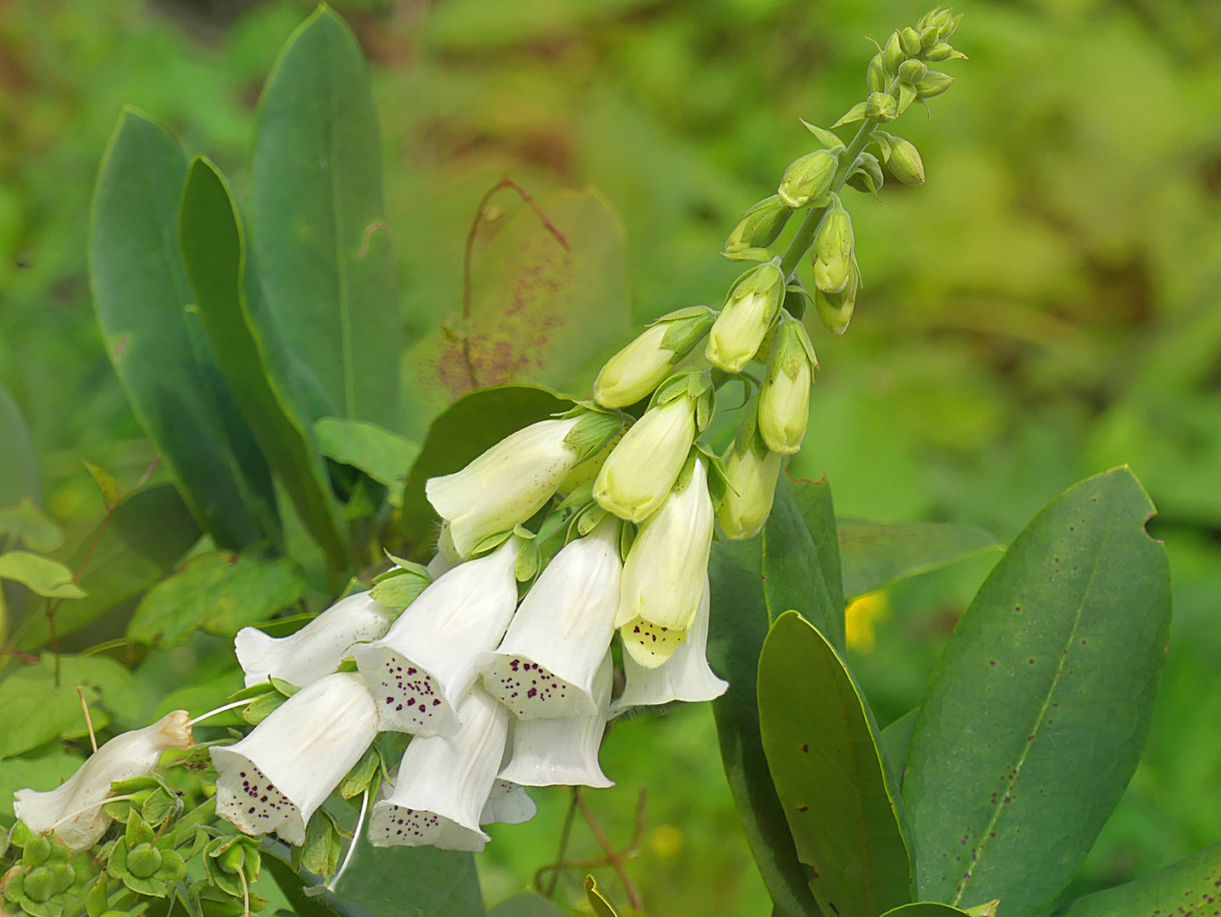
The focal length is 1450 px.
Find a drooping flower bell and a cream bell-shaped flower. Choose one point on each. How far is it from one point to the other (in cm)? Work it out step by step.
Drooping flower bell: pixel (667, 571), depth ~ 28.8 cm
Cream bell-shaped flower: pixel (440, 643), depth ~ 28.8 cm
Difference across the image ~ 4.7 cm
Depth difference = 28.8 - 28.8 = 0.0 cm
Total distance = sqrt(difference across the image**2 + depth difference**2) = sqrt(4.7**2 + 0.0**2) = 4.7 cm
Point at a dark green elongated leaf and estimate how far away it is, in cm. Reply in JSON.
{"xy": [170, 335], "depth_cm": 41.7}
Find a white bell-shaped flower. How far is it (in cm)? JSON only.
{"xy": [561, 632], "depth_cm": 28.7}
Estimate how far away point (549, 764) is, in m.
0.30
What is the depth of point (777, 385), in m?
0.29
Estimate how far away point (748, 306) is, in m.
0.29
